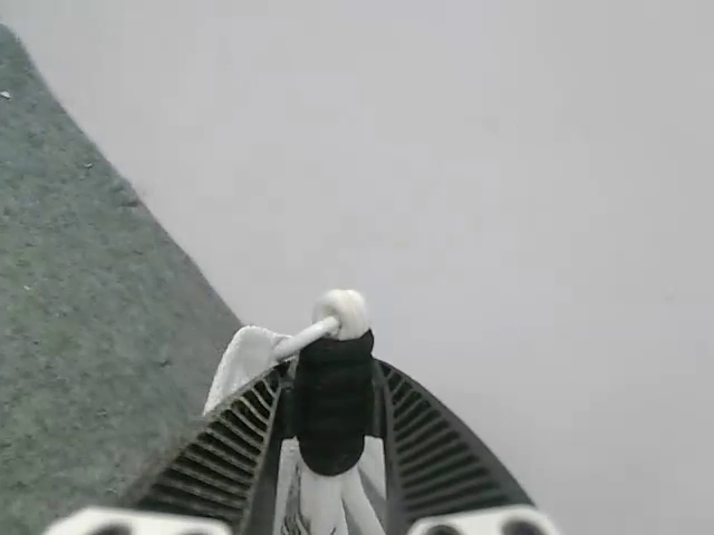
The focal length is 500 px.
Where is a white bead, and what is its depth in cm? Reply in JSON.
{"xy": [340, 311], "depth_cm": 12.3}
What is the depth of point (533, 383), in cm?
41.0
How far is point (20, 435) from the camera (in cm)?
31.2
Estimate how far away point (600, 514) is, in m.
0.42
